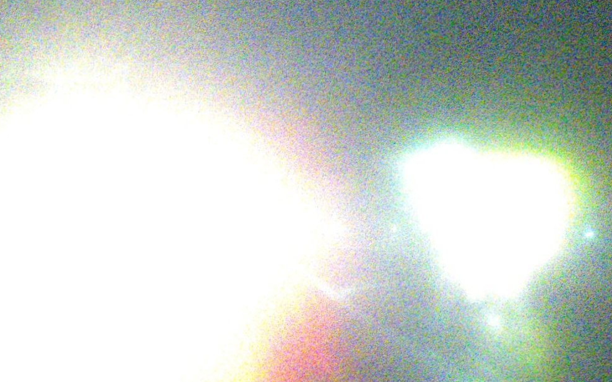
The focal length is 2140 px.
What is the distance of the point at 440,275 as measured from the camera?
53092 mm

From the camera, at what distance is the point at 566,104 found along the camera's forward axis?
5776 cm

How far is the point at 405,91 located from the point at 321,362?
4263 centimetres

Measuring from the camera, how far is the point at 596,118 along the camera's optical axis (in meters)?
57.7

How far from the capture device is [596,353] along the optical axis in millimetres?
57536

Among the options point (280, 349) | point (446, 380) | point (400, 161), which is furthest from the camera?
point (400, 161)

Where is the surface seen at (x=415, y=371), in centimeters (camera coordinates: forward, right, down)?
(5793, 295, 483)

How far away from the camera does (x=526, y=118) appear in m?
57.9

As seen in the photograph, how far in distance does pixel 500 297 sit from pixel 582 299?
5536 millimetres

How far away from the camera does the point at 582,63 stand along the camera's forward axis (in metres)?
57.7

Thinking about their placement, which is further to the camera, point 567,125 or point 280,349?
point 567,125

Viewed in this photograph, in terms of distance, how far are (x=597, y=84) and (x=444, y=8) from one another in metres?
4.54

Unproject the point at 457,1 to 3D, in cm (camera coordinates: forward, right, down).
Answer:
(5795, 407, -505)

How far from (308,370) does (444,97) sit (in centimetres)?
3420

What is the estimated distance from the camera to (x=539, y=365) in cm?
5781

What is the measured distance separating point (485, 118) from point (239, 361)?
112ft

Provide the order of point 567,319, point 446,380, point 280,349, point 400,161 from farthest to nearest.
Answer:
point 400,161 → point 567,319 → point 446,380 → point 280,349

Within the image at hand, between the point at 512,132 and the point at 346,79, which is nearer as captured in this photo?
the point at 512,132

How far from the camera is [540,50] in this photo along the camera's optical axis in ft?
190

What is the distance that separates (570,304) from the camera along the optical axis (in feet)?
173

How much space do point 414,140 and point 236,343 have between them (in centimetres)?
4255

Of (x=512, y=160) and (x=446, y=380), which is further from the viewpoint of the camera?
(x=512, y=160)

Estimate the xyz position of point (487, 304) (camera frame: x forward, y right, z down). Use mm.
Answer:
(52837, 4441, 2770)
